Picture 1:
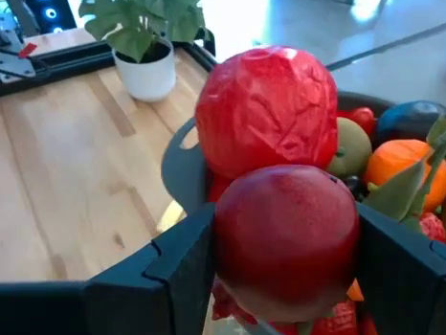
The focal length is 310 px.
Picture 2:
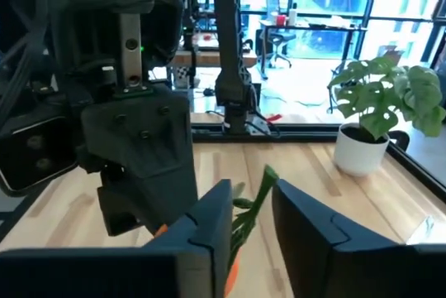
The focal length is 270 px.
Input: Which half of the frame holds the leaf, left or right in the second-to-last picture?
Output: left
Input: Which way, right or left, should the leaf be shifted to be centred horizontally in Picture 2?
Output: left
